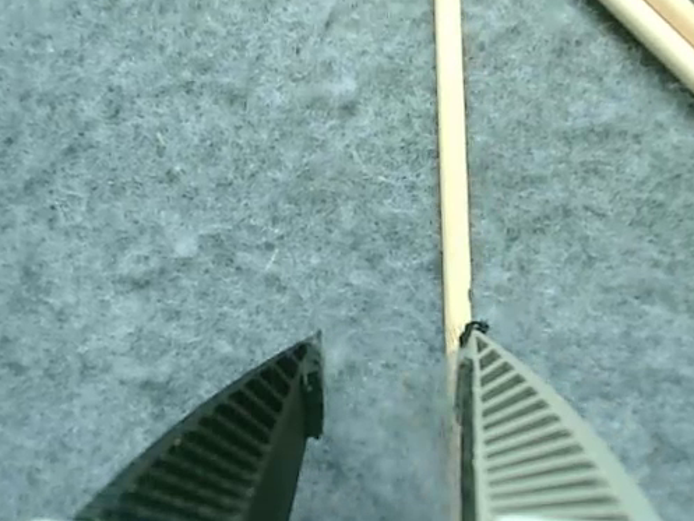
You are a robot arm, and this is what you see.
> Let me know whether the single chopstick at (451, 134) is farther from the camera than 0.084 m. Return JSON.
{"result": true}
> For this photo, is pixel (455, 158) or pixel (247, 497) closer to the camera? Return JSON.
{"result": "pixel (247, 497)"}
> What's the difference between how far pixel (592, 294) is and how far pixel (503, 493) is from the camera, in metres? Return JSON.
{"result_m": 0.045}
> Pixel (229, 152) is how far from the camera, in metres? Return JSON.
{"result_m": 0.144}
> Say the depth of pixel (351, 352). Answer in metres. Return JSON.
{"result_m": 0.137}
